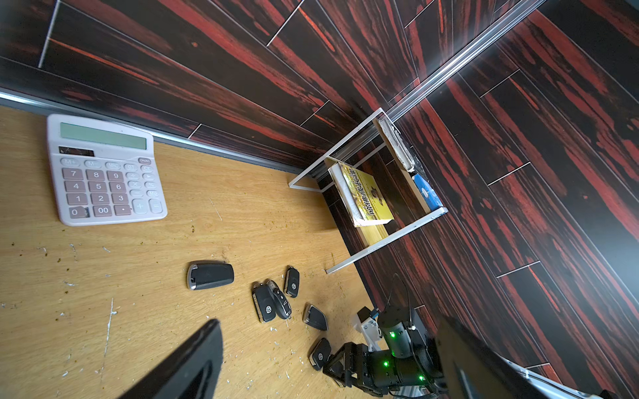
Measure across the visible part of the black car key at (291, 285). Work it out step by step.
Actual size ~ 6.4 cm
Opposite edges: (290, 296), (293, 267)
Size in pixels = sqrt((293 - 290)**2 + (296 - 267)**2) = 29 px
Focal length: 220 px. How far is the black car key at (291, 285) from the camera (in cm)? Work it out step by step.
Distance from the camera = focal length * actual size / size in pixels = 220 * 6.4 / 29 = 48.6 cm
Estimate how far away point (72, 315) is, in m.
0.254
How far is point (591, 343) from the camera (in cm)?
53.1
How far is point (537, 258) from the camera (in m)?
0.593
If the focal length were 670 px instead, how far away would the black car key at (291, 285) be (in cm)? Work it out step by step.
Distance from the camera = focal length * actual size / size in pixels = 670 * 6.4 / 29 = 147.9 cm
